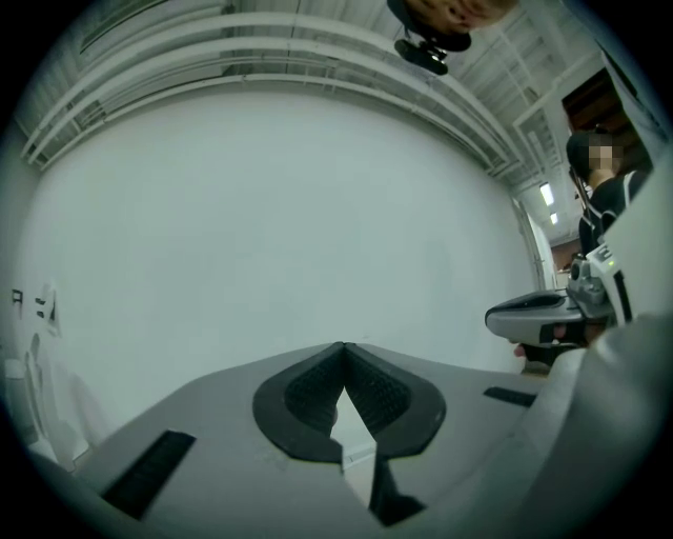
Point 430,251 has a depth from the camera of 642 mm.
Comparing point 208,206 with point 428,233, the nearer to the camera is point 208,206.
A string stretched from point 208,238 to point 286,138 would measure 551 mm.
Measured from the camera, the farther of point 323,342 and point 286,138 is point 286,138.
